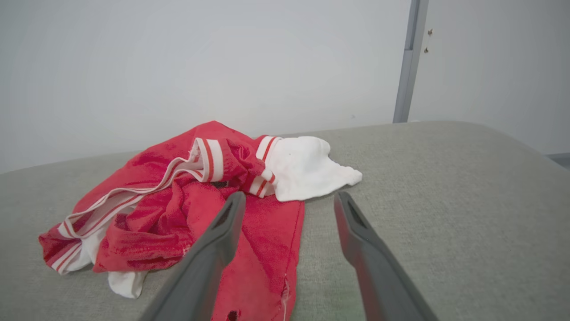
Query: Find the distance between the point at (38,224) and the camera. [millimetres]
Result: Approx. 268 mm
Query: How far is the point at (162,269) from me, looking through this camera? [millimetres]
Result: Approx. 185 mm
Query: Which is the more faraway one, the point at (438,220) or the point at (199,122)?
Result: The point at (199,122)
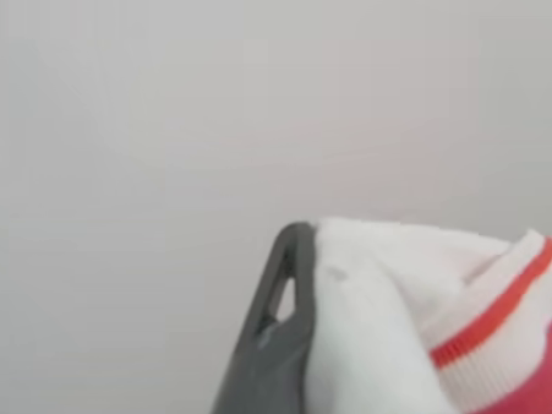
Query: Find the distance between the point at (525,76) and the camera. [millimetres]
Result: Approx. 372 mm
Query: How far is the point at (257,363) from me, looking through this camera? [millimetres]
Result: Approx. 76 mm
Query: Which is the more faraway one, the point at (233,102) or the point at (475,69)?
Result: The point at (475,69)
